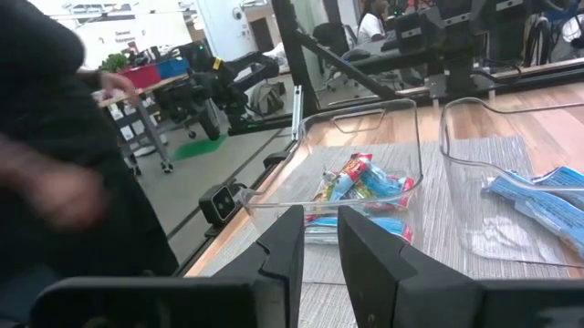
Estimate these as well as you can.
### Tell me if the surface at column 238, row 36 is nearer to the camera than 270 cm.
No.

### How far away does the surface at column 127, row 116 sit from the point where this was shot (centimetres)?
390.9 cm.

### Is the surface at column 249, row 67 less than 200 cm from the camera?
Yes.

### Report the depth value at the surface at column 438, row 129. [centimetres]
56.3 cm.

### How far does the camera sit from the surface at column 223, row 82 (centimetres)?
85.2 cm.

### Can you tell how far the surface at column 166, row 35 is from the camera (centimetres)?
433.3 cm.

